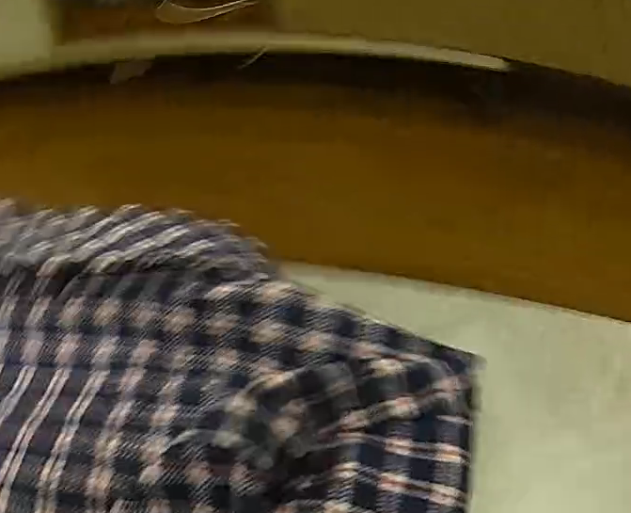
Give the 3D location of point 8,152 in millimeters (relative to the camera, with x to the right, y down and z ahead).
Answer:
(-658, -270, 1161)

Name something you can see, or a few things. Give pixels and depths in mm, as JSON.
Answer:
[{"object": "wooden floor", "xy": [399, 189], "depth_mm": 1004}]

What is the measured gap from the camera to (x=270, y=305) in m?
0.182

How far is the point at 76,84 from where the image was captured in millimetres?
1356

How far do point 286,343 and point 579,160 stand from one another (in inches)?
43.71

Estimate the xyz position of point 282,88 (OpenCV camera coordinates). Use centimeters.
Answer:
(-6.8, -37.5, 125.0)

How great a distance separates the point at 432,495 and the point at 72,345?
124 mm

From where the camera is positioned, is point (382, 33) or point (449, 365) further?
point (382, 33)

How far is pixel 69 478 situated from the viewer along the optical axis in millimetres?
144

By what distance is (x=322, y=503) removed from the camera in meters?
0.134

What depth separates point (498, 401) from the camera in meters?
0.162

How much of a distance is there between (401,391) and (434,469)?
2.5 centimetres

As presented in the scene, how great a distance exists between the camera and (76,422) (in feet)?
0.522

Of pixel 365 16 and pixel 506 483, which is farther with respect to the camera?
pixel 365 16

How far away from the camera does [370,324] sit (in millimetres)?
179

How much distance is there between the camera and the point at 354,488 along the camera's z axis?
138 millimetres

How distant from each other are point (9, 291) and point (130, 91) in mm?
1208
